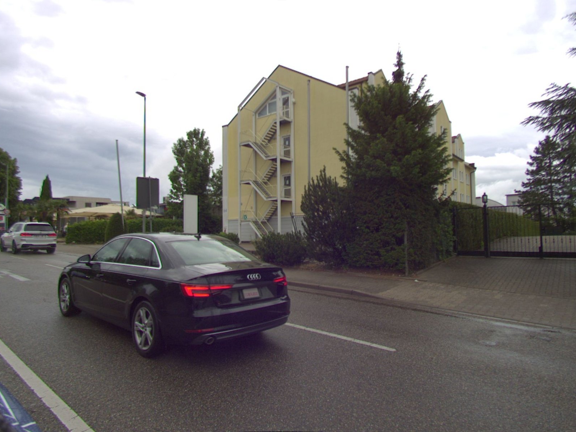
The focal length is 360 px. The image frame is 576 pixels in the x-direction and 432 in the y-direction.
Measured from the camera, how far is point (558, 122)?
10621 mm

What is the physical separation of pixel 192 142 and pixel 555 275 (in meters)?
34.3

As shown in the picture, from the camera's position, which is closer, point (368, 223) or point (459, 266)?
point (368, 223)

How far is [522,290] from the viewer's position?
858 cm

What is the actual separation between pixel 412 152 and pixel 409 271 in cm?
328

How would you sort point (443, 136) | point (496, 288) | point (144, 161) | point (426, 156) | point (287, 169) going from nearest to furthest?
1. point (496, 288)
2. point (426, 156)
3. point (443, 136)
4. point (144, 161)
5. point (287, 169)

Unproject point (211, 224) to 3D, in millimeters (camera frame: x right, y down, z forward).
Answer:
(-8347, 840, 38976)

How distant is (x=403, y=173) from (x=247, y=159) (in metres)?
23.9

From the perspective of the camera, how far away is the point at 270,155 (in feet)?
95.7

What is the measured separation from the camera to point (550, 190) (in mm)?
49359

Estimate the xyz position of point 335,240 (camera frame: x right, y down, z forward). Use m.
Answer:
(1.48, 0.75, 11.27)

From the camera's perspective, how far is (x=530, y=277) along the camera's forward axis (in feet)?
32.3

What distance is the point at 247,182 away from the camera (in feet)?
106

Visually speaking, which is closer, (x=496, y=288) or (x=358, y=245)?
(x=496, y=288)

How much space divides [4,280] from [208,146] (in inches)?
1156

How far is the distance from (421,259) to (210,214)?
1396 inches

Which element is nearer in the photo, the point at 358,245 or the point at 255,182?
the point at 358,245

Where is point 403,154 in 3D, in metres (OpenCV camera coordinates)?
(3.37, -1.74, 10.54)

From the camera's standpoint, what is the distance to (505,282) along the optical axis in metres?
9.27

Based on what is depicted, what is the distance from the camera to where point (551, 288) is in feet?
28.3

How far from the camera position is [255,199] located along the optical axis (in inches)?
1239

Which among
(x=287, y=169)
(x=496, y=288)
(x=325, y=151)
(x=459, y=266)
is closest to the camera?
(x=496, y=288)

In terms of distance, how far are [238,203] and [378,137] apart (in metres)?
24.0
